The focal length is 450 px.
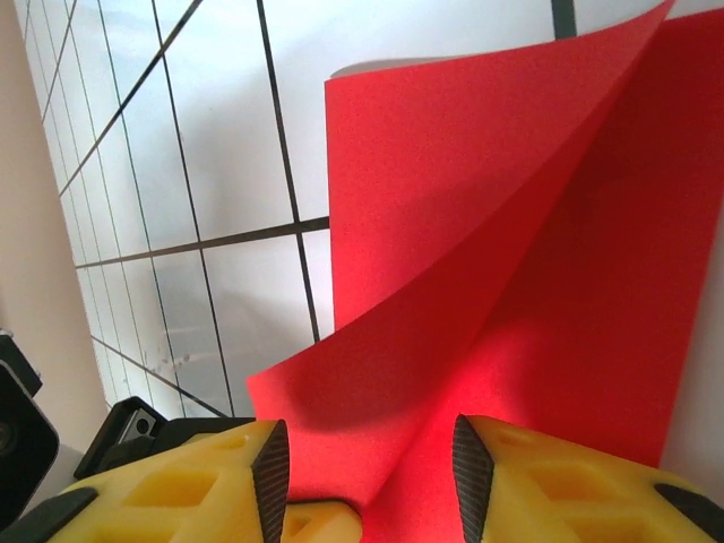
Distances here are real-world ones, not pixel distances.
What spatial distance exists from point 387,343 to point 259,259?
3.74 inches

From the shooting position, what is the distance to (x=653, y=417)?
0.262 feet

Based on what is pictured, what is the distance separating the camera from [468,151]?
0.098 m

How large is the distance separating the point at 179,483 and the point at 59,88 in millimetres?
534

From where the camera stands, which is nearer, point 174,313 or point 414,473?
point 414,473

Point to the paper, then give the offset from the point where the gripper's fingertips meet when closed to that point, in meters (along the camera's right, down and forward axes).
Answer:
(509, 283), offset (0.030, -0.033, 0.004)

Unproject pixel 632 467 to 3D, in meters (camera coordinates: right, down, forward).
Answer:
(0.041, 0.029, 0.067)

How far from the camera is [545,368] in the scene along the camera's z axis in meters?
0.094

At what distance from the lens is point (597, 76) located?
76 mm

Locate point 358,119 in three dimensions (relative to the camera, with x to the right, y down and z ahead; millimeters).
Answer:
(-1, -43, 123)

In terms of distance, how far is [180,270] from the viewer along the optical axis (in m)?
0.271

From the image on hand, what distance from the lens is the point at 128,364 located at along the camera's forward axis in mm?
461

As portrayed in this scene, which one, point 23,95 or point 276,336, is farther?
point 23,95

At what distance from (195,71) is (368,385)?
0.549 feet

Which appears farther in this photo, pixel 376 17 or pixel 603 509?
pixel 376 17

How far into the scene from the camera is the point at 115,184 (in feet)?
1.162

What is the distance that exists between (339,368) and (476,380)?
33 millimetres

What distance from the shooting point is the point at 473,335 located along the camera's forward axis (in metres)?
0.103
